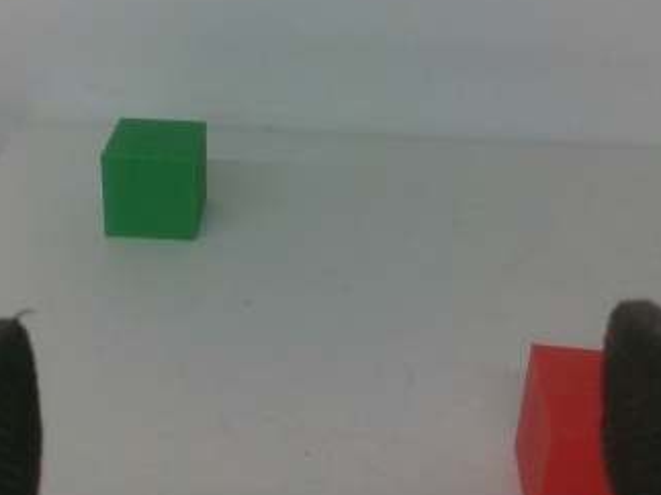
<question>Moving the red cube at [559, 430] which way, right or left, would make it more off-centre in the picture?
A. left
B. right</question>
<answer>B.</answer>
<question>Reading the image from its left edge, does the red cube at [559, 430] come later than the green cube at [154, 154]?
A. no
B. yes</question>
<answer>B.</answer>
<question>For someone being photographed and looking back at this camera, is the green cube at [154, 154] on their right or left?
A. right
B. left</question>
<answer>A.</answer>
